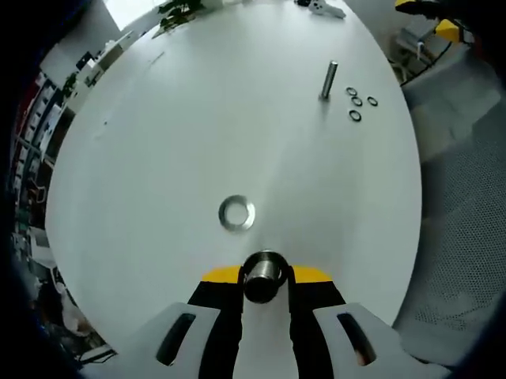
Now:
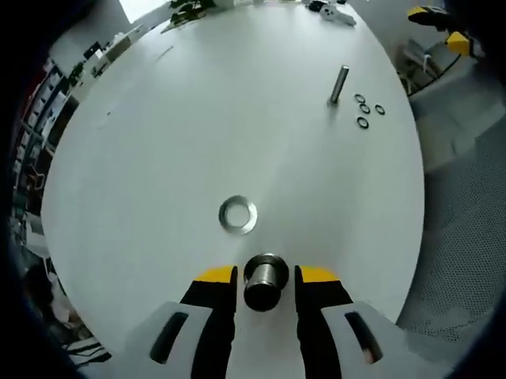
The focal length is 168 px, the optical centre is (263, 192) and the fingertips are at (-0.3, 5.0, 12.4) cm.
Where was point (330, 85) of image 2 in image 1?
[321, 81]
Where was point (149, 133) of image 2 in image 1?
[147, 140]
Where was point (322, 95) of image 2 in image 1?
[313, 90]
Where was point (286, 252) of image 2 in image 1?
[286, 248]
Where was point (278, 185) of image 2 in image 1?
[275, 184]
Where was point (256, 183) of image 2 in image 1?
[254, 183]
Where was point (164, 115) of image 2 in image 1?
[160, 121]
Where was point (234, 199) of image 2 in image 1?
[232, 198]
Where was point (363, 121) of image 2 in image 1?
[355, 114]
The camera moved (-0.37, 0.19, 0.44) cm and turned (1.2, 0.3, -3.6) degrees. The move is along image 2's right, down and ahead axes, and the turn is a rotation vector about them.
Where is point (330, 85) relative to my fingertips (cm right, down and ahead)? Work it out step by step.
In image 1: (321, 81)
Lens distortion: too large to triangulate
Estimated depth ≈ 19.6 cm
Right of the camera ≈ 9.9 cm
Down from the camera ≈ -15.7 cm
Offset = (right, down, depth) - fingertips = (9.9, -15.7, 19.6) - (-0.3, 5.0, 12.4) = (10.2, -20.7, 7.2) cm
Would the fingertips close on that exact spot? no
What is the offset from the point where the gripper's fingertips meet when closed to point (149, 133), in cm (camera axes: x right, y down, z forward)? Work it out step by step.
In image 1: (147, 140)
Lens distortion: too large to triangulate
Estimated depth ≈ 19.1 cm
Right of the camera ≈ -16.8 cm
Down from the camera ≈ -8.6 cm
Offset = (right, down, depth) - fingertips = (-16.8, -8.6, 19.1) - (-0.3, 5.0, 12.4) = (-16.5, -13.6, 6.7) cm
Would the fingertips close on that exact spot? no
